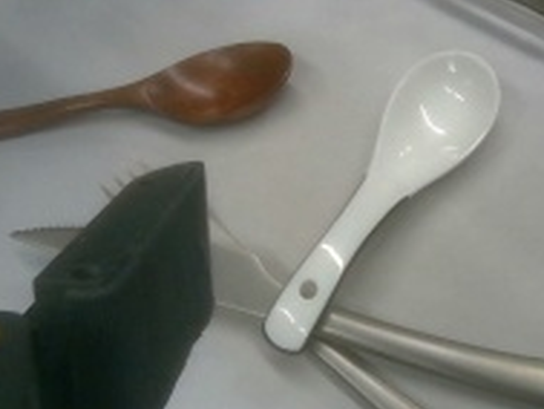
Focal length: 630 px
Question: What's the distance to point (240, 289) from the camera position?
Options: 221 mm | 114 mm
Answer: 221 mm

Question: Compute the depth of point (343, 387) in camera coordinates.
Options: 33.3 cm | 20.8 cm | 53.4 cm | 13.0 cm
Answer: 20.8 cm

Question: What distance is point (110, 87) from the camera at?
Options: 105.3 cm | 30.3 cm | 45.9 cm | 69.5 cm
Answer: 30.3 cm

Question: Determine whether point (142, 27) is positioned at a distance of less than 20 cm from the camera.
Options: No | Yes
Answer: No

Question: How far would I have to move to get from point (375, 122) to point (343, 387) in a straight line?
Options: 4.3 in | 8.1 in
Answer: 4.3 in

